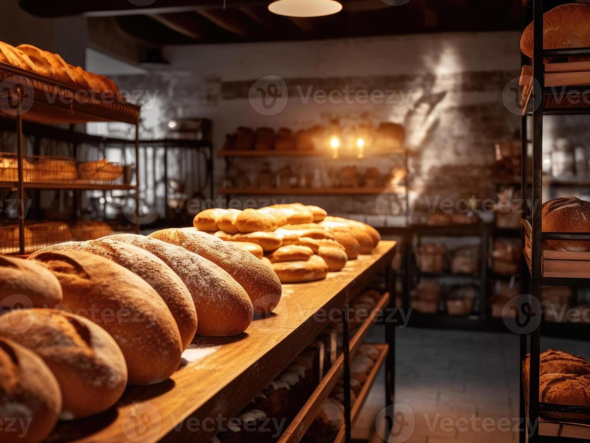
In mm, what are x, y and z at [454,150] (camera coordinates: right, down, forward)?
(1807, -799, 6451)

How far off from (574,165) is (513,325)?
1.71 meters

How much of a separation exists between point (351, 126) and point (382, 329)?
2374 millimetres

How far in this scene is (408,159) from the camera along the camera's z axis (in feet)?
21.7

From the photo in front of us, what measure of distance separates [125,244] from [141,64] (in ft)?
21.5

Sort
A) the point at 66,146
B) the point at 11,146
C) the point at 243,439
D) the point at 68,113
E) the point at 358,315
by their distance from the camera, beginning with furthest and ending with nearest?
the point at 66,146
the point at 11,146
the point at 68,113
the point at 358,315
the point at 243,439

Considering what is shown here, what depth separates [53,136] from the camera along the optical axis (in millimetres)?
5017

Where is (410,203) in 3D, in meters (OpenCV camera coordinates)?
(1.33, -0.21, 6.60)

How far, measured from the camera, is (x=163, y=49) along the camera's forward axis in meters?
7.33

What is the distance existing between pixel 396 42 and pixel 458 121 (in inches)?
46.3

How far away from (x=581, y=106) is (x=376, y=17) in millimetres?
4847

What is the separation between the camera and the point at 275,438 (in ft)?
4.89

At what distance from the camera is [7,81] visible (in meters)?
2.97

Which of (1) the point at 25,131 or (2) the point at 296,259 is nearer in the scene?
(2) the point at 296,259

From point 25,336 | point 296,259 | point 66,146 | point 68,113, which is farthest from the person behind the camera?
point 66,146

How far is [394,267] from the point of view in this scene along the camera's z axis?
621 centimetres

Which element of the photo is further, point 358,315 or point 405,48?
point 405,48

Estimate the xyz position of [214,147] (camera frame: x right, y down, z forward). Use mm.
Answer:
(-1030, -937, 7298)

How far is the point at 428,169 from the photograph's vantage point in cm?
654

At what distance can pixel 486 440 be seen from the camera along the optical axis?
3.21 m

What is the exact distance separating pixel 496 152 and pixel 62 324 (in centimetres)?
578

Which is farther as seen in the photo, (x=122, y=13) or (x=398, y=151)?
(x=398, y=151)

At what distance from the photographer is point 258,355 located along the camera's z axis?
1.17 metres
